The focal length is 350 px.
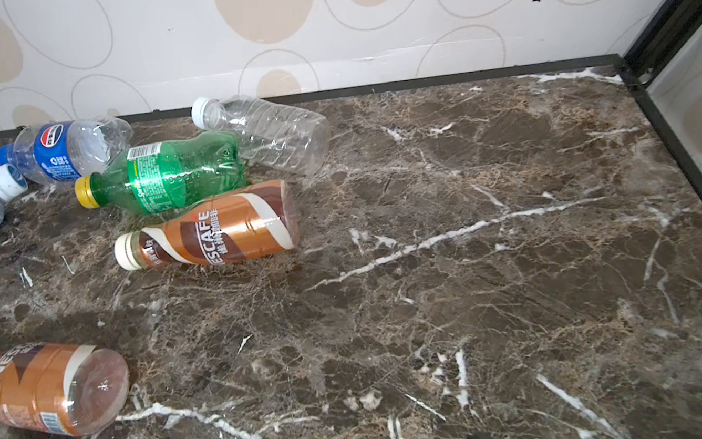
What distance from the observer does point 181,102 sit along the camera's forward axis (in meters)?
0.448

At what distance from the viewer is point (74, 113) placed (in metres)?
0.433

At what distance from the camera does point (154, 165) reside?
0.297 m

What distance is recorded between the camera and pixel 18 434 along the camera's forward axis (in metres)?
0.231

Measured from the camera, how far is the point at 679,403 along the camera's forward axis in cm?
27.6

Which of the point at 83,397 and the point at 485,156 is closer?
the point at 83,397

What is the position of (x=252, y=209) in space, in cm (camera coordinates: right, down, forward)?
(-8.0, -0.7, 27.3)

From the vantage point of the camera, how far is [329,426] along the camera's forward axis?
25.3 cm

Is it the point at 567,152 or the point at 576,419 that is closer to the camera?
the point at 576,419

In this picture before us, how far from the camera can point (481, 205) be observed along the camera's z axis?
1.173ft

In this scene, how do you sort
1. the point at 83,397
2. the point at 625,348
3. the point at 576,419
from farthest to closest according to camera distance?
1. the point at 625,348
2. the point at 576,419
3. the point at 83,397

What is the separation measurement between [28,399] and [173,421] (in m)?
0.099

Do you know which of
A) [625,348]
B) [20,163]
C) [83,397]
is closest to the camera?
[83,397]

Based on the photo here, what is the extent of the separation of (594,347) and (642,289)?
2.59 inches

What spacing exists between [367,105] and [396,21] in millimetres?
89

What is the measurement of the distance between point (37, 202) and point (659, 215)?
0.613m

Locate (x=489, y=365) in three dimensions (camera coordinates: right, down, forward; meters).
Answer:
(0.102, 0.105, 0.282)

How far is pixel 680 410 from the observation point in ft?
0.900

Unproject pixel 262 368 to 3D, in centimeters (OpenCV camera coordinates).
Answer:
(-7.2, 11.3, 27.0)

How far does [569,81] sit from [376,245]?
0.936 ft

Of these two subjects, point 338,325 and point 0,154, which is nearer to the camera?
point 338,325

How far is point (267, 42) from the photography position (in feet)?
1.365

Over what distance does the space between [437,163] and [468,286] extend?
4.97 inches
